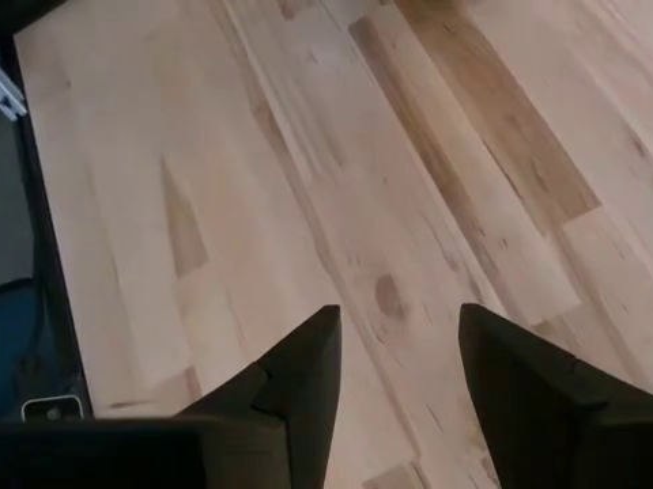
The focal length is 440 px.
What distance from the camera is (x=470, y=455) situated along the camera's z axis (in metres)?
0.264

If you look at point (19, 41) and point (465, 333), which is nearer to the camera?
point (465, 333)

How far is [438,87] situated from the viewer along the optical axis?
12.98 inches

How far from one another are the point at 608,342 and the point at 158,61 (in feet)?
1.451

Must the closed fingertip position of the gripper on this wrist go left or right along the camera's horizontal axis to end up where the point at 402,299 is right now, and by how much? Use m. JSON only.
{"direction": "right", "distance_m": 0.032}

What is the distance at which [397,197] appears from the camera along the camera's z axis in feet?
1.049

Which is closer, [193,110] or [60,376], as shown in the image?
[60,376]

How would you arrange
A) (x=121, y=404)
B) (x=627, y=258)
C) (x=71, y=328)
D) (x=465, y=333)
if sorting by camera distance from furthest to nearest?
(x=71, y=328), (x=121, y=404), (x=627, y=258), (x=465, y=333)

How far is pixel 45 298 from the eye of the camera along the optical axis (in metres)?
0.401

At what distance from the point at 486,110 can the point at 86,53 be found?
0.401 m

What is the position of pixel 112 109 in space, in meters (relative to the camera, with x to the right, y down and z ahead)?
(-0.202, -0.128, 0.435)

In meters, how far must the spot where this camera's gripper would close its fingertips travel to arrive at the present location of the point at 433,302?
0.194

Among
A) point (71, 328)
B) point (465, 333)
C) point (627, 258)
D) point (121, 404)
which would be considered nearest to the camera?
point (465, 333)

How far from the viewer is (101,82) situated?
0.449m

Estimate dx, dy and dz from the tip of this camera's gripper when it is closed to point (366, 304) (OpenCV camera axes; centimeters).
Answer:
(0.8, 2.3, 20.1)

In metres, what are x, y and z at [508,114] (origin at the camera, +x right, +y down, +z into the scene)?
(0.131, -0.094, 0.307)

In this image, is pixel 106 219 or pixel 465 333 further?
pixel 106 219

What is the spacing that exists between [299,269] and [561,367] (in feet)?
0.886

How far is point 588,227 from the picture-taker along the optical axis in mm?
271

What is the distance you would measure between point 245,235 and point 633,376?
28.2cm

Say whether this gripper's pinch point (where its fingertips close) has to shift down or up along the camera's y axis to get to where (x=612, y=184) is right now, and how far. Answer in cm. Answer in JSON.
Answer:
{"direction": "up", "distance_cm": 5.9}

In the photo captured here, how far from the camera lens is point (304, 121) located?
362 millimetres

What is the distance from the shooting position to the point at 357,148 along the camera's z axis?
34.0 centimetres

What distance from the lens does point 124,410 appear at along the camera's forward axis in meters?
0.353

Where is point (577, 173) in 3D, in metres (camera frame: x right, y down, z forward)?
(0.169, -0.048, 0.281)

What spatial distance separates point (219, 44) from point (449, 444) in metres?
0.383

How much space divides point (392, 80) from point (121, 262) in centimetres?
27.1
